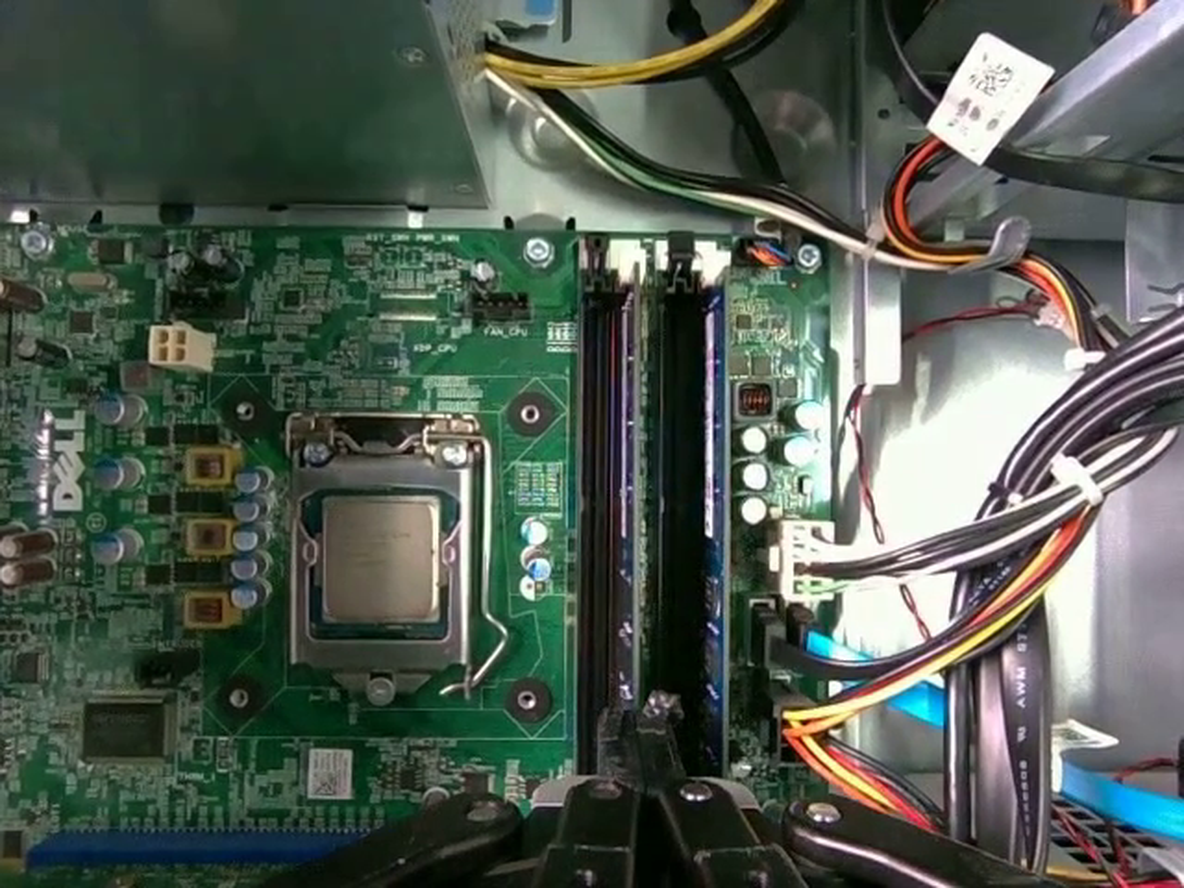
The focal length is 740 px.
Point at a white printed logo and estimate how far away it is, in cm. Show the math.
Position in the image: (67, 430)
Edges: (66, 511), (69, 419)
Size in pixels = √((69 - 66)² + (511 - 419)²) = 92 px
True size ≈ 2.4 cm
Distance = focal length × true size / size in pixels = 740 × 2.4 / 92 = 19.3 cm
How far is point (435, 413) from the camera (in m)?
0.191
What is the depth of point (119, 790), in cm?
18.8
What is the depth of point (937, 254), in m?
0.177
